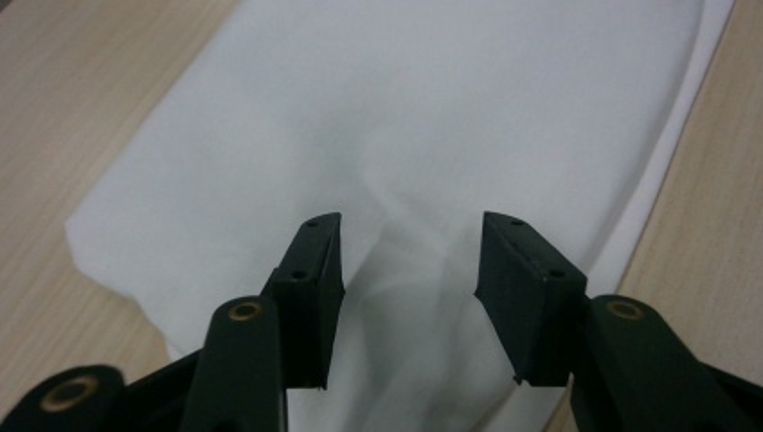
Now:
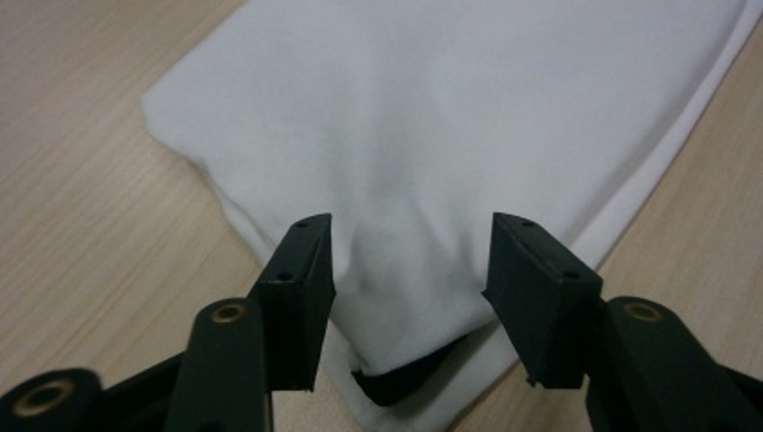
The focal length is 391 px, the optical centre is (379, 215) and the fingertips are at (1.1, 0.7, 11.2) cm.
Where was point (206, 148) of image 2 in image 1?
[136, 280]
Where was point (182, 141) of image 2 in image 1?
[110, 273]
